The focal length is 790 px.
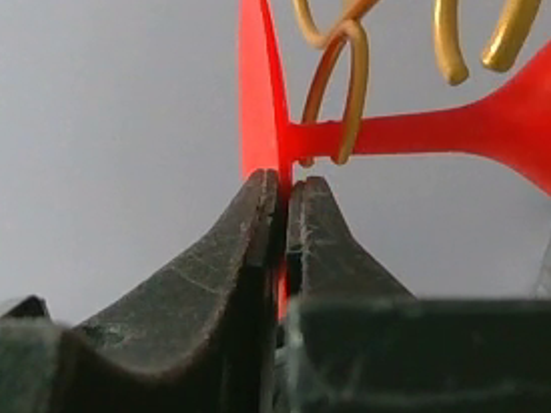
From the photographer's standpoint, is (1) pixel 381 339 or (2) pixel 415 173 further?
(2) pixel 415 173

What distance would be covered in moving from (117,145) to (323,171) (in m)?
0.161

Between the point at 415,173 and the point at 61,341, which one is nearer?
the point at 61,341

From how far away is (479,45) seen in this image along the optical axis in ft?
1.945

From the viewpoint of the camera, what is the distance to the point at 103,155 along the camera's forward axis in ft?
1.974

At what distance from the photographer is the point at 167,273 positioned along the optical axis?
0.325 feet

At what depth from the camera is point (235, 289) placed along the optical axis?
3.62 inches

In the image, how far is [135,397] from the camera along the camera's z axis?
0.043 meters

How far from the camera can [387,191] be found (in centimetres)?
64.8

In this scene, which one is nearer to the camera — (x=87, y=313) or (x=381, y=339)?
(x=381, y=339)

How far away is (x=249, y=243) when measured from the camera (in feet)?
0.355

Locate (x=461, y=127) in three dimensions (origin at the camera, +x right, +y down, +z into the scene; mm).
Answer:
(42, -18, 175)

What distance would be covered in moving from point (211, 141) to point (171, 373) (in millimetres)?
566

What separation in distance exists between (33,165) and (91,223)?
6.5 centimetres

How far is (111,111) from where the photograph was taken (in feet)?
1.919

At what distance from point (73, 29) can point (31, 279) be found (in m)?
0.213

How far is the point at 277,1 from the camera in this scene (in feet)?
1.825

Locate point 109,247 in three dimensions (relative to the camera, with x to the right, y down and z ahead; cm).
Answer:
(-13.1, 3.1, 64.3)

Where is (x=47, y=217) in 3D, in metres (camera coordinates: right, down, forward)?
(-0.175, 0.007, 0.623)

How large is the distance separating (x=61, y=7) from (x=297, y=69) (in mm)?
175

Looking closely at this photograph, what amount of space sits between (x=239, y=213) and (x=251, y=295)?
1.25 inches
